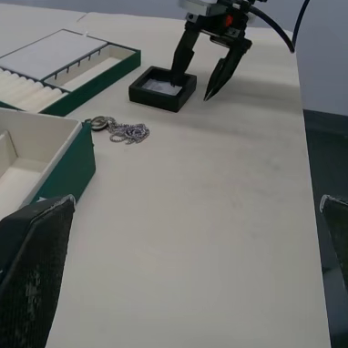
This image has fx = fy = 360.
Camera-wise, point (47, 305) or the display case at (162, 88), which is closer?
Point (47, 305)
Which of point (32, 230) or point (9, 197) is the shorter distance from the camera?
Point (32, 230)
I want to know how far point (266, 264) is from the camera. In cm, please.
28.4 cm
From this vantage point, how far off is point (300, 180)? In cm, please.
35.5 cm
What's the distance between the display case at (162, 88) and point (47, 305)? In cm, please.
41.3 cm
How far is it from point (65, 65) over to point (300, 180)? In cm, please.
33.7 cm
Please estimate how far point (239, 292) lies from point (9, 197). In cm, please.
21.8 cm
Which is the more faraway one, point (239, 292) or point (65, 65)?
Point (65, 65)
